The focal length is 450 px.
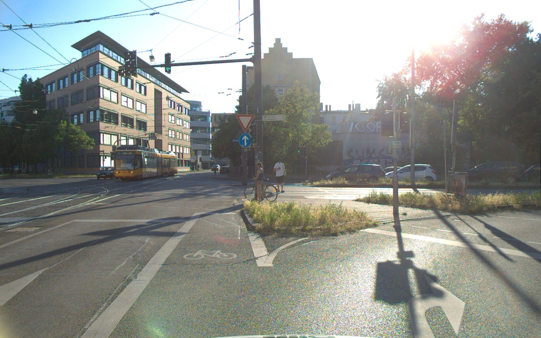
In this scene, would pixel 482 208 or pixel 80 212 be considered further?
pixel 482 208

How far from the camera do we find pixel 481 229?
1070cm

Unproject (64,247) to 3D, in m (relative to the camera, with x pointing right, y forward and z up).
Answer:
(-3.65, 7.88, -1.34)

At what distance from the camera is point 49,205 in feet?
53.8

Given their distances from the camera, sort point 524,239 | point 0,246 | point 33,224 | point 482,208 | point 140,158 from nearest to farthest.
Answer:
point 0,246, point 524,239, point 33,224, point 482,208, point 140,158

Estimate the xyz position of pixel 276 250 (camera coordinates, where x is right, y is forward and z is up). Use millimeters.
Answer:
(24, 7899, -1394)

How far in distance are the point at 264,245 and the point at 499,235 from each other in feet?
17.4

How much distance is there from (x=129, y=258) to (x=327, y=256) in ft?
10.4

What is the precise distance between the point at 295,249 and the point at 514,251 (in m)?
3.87

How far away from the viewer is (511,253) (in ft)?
26.0

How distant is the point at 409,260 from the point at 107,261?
15.5 feet

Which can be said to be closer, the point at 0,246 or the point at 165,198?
the point at 0,246

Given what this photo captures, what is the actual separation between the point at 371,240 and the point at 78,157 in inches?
3122

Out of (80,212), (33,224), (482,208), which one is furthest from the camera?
(482,208)

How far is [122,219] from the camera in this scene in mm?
12193

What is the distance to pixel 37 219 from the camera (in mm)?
12206

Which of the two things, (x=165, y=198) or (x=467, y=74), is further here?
(x=467, y=74)

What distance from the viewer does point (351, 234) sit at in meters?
9.76

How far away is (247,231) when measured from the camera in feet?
32.5

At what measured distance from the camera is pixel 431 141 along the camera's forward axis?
139 feet

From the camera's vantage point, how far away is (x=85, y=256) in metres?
7.17

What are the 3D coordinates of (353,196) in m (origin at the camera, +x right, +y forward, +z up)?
(3.71, 21.46, -1.34)

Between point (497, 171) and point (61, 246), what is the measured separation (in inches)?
1064
